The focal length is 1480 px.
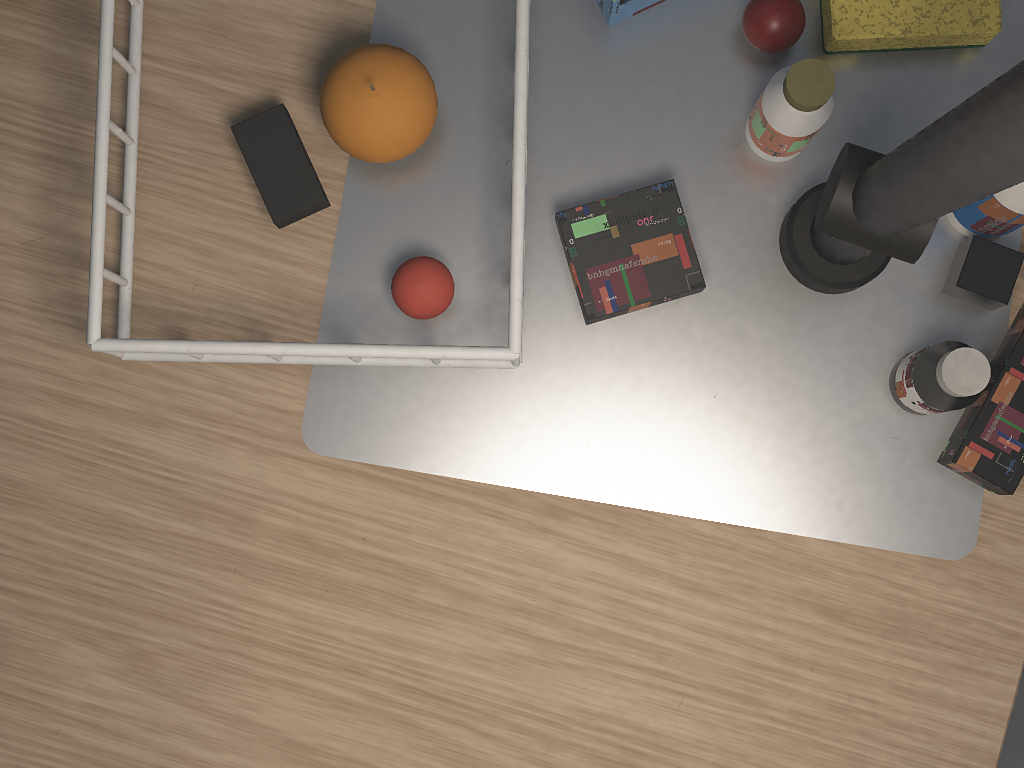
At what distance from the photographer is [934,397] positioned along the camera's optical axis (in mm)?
931

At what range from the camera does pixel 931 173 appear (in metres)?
0.68

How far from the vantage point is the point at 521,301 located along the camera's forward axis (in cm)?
94.0

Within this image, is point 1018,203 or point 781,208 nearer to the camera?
point 1018,203

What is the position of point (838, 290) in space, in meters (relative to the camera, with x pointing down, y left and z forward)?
(-0.063, -0.219, 0.991)

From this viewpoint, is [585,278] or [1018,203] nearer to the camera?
[1018,203]

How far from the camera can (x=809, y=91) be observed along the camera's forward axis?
35.45 inches

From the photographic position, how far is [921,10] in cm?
99.0

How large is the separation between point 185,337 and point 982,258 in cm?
54.1

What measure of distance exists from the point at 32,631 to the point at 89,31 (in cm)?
41.8

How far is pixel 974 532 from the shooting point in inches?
39.48

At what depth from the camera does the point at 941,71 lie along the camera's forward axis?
1.02 m

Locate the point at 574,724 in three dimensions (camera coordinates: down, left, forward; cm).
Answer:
(23.0, -4.2, 99.9)

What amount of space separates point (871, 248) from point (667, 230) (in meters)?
0.16

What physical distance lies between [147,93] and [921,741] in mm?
693

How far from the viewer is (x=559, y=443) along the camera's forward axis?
1.01 m
